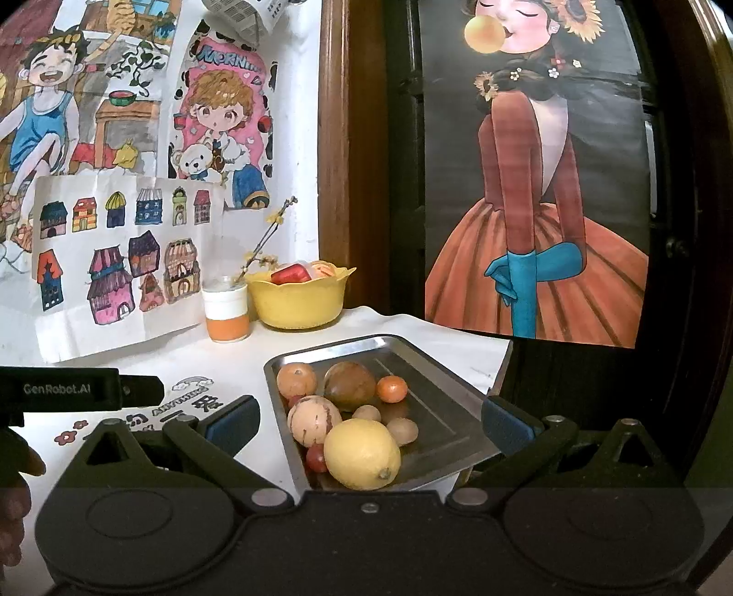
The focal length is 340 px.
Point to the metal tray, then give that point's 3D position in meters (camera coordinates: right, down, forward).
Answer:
(440, 366), at (0.085, 0.061, 0.410)

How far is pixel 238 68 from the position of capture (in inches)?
20.49

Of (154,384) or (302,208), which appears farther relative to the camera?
(302,208)

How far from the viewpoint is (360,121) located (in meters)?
0.71

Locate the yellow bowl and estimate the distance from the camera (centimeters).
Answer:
(299, 297), 57.4 centimeters

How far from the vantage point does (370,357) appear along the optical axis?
488 millimetres

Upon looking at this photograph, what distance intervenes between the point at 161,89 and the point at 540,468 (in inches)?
25.88

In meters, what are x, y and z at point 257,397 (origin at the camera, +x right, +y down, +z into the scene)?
(-0.136, 0.095, 0.385)

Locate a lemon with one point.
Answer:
(362, 454)

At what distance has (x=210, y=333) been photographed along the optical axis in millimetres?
561

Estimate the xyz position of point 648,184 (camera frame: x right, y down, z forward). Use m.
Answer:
(0.686, -0.328, 0.587)

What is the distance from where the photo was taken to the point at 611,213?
653 mm

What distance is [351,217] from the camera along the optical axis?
2.389 ft

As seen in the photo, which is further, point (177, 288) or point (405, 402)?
point (177, 288)

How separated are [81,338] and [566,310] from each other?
99.5 centimetres

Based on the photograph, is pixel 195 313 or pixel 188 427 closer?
pixel 188 427

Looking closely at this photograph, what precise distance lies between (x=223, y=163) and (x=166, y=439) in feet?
2.06

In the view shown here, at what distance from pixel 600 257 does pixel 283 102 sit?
84.1cm

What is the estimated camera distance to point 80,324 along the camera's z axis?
1.175ft

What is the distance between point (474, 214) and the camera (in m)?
0.80

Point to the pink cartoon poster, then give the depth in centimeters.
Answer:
(224, 114), 53.1 centimeters
